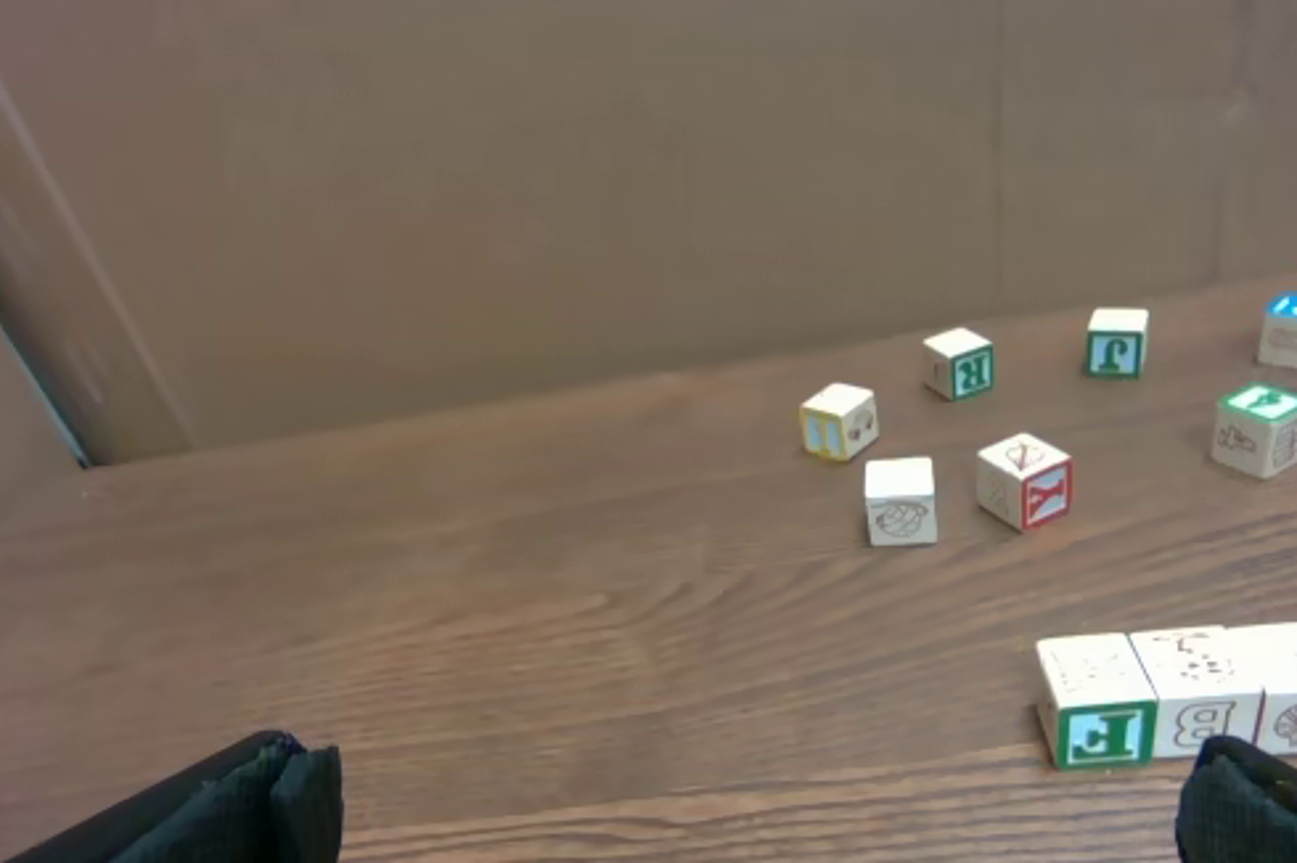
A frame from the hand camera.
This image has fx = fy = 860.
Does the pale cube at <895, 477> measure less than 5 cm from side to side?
Yes.
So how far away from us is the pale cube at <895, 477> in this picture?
39.3 cm.
